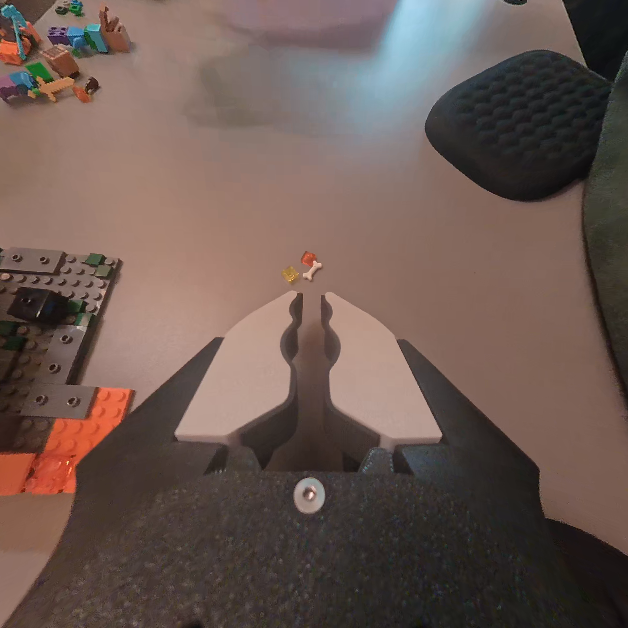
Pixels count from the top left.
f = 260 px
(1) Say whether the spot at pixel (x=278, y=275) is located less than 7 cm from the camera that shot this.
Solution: No
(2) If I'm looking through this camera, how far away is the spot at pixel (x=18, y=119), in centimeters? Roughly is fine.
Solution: 22 cm.
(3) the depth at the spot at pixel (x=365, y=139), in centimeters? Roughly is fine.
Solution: 23 cm or so.
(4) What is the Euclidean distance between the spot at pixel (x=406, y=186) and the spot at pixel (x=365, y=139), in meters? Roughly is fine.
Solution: My estimate is 0.06 m.
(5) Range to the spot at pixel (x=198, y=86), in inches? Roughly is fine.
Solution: About 10 in.
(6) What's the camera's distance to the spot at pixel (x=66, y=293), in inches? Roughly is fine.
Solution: Roughly 6 in from the viewpoint.
